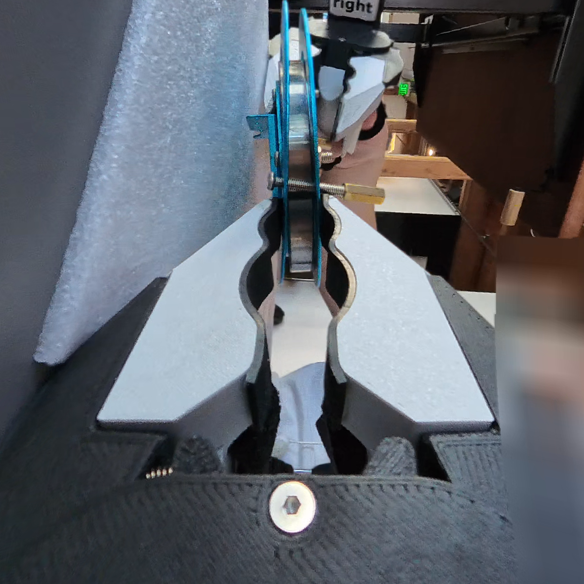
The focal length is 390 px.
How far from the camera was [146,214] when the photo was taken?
99 mm

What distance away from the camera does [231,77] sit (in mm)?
165

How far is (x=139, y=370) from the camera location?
0.252 ft

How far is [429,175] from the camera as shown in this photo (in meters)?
3.545

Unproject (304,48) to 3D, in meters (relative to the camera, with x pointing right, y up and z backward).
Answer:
(0.005, 0.087, -0.126)

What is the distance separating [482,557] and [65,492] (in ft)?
0.183

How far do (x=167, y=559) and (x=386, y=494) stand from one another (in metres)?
0.028

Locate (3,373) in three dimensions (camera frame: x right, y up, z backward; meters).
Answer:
(-0.045, -0.012, -0.064)

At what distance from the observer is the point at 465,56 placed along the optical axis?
101.1cm

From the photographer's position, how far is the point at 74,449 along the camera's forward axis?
0.066 metres

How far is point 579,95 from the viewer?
0.532 m

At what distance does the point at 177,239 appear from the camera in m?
0.122

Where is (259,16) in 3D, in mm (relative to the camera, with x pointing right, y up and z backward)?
(-19, 170, -216)

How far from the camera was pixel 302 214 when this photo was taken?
126 millimetres
